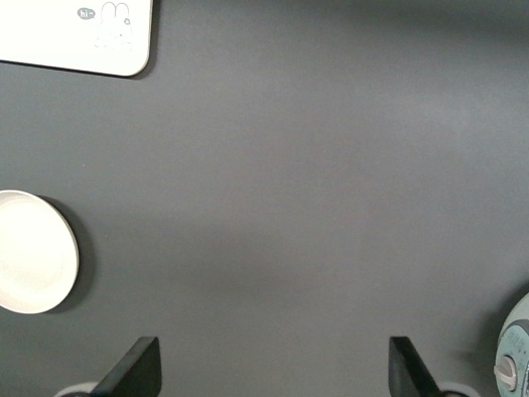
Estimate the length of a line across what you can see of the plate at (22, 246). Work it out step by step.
Physical span ≈ 19.9 cm
Edges: (23, 191), (23, 312)
Apparent span = 312 − 191 = 121 px
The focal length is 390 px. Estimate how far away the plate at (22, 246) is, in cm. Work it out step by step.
Distance = focal length × physical span / apparent span = 390 × 19.9 / 121 = 64.1 cm
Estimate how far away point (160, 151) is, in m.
0.57
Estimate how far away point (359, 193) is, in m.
0.54
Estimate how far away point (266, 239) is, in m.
0.57
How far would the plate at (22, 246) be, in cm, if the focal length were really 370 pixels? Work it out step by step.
Distance = focal length × physical span / apparent span = 370 × 19.9 / 121 = 60.9 cm
